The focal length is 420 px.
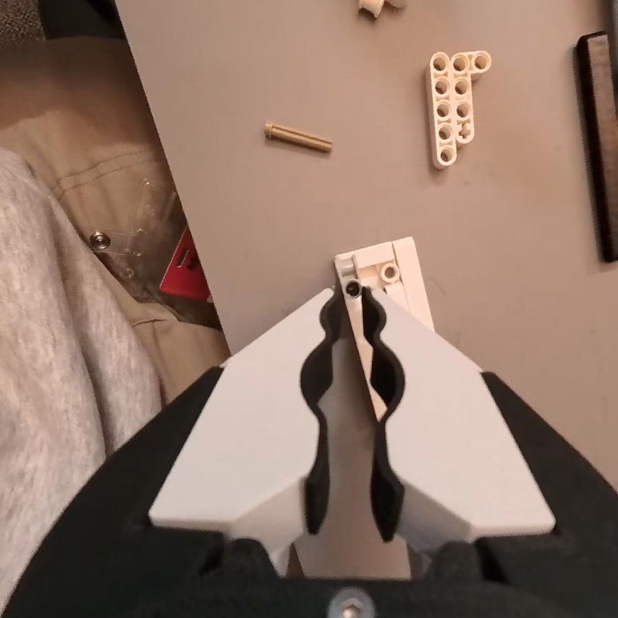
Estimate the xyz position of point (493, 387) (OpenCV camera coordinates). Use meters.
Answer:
(0.040, 0.017, 0.085)

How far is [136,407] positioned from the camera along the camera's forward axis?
215 millimetres

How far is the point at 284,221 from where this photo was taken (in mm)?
170

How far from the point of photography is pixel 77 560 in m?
0.06

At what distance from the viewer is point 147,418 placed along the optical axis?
0.22 meters

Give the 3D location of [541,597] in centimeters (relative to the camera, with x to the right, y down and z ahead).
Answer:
(3.1, 3.8, 5.0)

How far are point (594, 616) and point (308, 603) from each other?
1.44 inches

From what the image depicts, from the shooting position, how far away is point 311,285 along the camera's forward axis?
17.3 centimetres

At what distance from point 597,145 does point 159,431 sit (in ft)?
0.60

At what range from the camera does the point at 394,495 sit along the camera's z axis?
0.226ft

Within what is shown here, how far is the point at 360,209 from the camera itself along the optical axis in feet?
0.55

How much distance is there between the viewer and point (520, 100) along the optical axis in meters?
0.16

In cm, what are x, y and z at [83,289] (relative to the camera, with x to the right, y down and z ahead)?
(-10.9, -0.8, 21.9)

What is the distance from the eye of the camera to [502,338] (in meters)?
0.17
